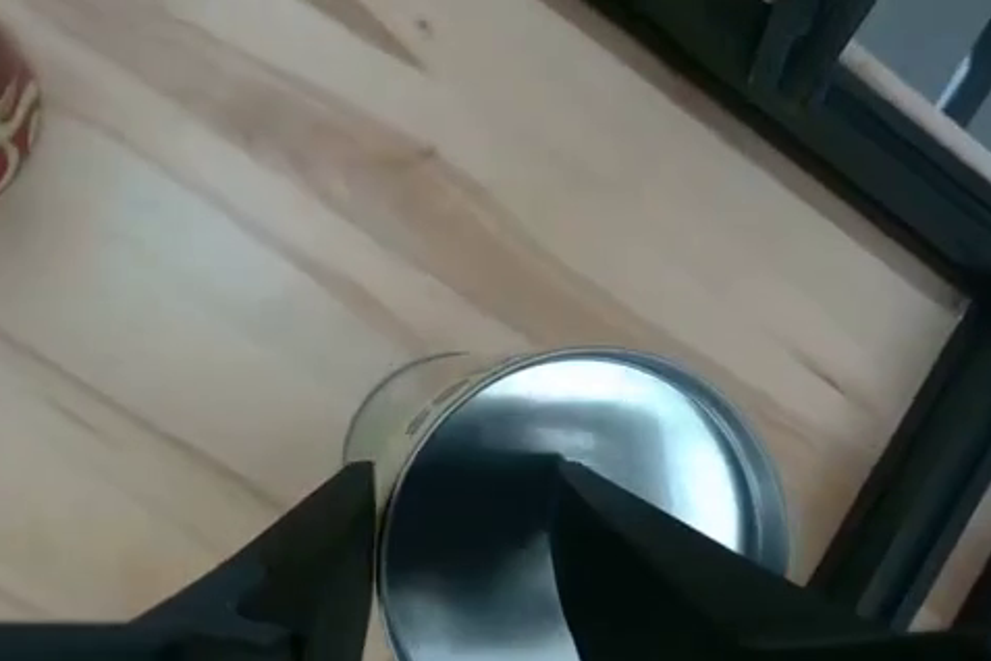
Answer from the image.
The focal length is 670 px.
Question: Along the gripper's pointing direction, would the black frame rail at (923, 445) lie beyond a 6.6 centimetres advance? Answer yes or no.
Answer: Yes

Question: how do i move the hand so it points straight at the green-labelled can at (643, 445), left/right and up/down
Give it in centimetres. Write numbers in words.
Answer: Right three centimetres and up zero centimetres

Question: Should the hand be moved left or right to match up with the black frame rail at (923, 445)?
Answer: Right

